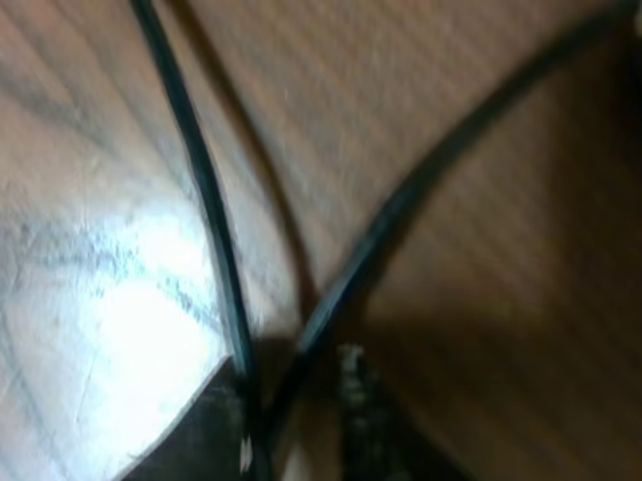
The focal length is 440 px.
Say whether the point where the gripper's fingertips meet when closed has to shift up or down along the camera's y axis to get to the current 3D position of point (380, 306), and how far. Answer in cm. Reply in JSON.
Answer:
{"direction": "up", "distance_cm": 2.0}

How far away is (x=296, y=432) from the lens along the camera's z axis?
0.101 meters

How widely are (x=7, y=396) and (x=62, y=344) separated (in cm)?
2.2

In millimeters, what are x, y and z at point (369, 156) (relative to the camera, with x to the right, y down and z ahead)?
(10, -18, 96)

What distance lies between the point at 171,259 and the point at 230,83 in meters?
0.043

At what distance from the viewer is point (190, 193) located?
0.098m

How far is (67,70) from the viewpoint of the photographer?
3.85 inches

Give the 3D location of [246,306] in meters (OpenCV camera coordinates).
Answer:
(-0.017, 0.015, 0.099)

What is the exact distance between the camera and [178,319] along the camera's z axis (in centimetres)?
10.1

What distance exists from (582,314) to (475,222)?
29 millimetres

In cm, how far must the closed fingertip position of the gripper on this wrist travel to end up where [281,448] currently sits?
1.6

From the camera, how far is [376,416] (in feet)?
0.221

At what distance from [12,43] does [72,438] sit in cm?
10.0

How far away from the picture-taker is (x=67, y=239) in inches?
3.96

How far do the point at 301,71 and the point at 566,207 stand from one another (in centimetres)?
6.3

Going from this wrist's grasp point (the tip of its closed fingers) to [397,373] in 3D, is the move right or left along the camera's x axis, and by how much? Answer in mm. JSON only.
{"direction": "right", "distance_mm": 26}

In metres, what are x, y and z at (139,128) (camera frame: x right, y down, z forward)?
(-0.043, -0.026, 0.098)

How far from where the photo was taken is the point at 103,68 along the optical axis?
9.7cm

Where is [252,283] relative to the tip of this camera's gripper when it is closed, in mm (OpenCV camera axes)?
(-7, -24, 5)

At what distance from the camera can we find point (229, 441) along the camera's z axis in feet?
0.237

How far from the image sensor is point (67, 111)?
9.9cm

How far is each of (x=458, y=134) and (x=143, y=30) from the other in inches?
2.93
